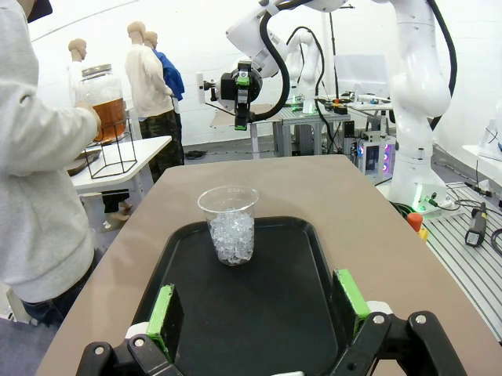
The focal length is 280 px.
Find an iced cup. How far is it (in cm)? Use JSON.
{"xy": [229, 227], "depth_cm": 39.8}
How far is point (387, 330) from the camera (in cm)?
8.8
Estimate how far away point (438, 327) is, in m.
0.082
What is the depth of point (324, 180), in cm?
71.1
